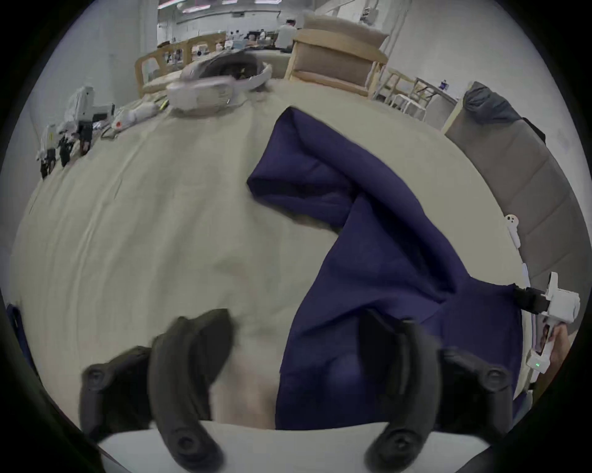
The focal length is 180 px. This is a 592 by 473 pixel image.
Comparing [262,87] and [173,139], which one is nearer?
[173,139]

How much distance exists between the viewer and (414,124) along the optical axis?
1.491ft

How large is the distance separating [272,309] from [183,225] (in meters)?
0.102

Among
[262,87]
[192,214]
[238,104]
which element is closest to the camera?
[192,214]

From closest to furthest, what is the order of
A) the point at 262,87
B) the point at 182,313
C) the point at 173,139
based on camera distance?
the point at 182,313
the point at 173,139
the point at 262,87

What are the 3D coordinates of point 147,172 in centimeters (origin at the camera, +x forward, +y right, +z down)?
(15.5, -18.2, -8.0)

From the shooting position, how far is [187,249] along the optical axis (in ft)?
0.401

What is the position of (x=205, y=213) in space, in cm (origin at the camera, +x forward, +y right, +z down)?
(14.0, -7.9, -2.1)

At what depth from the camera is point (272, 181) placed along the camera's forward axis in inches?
5.68

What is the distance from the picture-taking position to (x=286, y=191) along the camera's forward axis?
0.146 metres

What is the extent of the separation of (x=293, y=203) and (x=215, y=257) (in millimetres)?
75

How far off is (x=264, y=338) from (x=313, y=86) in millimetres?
639

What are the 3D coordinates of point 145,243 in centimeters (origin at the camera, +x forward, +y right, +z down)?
(11.7, -13.1, 0.5)

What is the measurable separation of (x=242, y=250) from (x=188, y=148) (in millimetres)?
167

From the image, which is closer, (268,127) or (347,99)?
(268,127)

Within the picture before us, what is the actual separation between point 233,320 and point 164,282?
62 millimetres

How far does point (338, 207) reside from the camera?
142 millimetres

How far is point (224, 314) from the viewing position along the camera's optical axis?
0.298 feet

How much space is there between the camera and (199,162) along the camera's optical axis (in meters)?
0.170

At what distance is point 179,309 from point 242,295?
4.9 centimetres

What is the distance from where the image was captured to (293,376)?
8.2cm

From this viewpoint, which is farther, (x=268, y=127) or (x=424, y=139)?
(x=424, y=139)

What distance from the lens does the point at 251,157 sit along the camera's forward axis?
183mm
